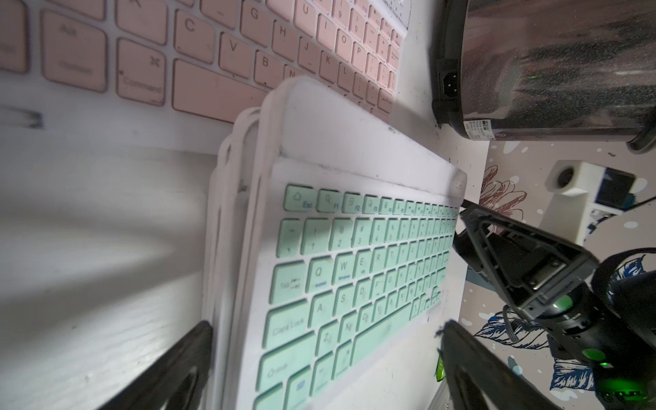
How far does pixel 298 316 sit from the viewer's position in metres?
0.101

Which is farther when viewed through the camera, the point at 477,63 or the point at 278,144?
the point at 477,63

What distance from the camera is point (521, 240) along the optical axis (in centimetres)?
19.1

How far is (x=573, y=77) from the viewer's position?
18.3 cm

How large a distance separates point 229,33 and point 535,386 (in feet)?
2.827

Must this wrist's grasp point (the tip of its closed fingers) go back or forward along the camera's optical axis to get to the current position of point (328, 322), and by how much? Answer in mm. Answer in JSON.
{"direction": "forward", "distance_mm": 23}

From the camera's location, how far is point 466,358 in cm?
7.9

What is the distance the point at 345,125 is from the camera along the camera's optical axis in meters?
0.103

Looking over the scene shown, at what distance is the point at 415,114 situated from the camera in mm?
255

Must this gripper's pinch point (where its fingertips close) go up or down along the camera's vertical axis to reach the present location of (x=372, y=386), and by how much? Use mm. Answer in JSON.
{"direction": "down", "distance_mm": 166}

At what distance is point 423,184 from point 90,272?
0.187 metres

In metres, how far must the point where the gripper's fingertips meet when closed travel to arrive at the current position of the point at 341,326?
0.035

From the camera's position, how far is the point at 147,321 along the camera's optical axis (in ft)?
0.335

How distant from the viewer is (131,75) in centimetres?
8.3

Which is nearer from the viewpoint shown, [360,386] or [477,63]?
[477,63]

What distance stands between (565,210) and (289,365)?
279 millimetres

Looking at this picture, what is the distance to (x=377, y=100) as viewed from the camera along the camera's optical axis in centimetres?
19.7

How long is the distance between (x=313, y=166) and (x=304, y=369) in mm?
89

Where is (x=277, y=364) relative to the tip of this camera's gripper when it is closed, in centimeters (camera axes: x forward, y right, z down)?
(0.1, -2.1, 1.3)

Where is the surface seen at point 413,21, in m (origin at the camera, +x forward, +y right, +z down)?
(0.220, 0.083, -0.161)

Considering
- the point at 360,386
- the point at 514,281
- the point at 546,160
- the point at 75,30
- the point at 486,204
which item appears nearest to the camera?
the point at 75,30

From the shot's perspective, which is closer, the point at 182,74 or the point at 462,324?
the point at 182,74

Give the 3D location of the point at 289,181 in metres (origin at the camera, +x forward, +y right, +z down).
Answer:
(0.086, -0.014, -0.007)

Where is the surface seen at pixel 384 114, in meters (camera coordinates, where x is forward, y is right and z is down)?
(0.210, 0.053, -0.074)

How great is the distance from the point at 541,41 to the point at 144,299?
1.028ft

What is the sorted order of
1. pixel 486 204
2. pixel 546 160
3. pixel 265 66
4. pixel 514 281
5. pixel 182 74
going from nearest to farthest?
pixel 182 74, pixel 265 66, pixel 514 281, pixel 546 160, pixel 486 204
